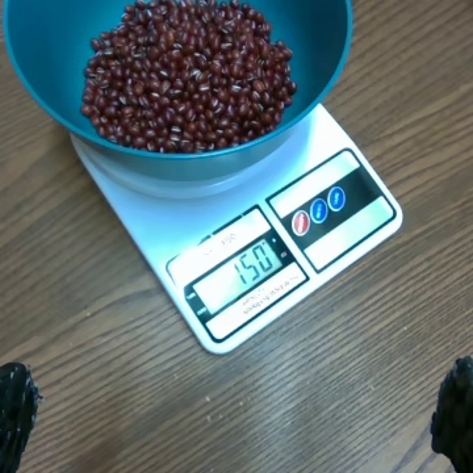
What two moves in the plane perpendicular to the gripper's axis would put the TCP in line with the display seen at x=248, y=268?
right 0.1 inches, down 2.2 inches
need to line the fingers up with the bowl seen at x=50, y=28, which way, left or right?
left
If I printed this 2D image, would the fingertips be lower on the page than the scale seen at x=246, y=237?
yes
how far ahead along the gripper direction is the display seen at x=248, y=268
roughly 5.9 inches
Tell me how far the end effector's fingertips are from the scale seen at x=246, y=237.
roughly 6.5 inches
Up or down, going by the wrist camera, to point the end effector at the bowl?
up
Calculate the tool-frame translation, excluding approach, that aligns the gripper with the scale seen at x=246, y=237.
right 0.1 inches, down 1.6 inches
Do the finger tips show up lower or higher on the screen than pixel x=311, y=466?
higher
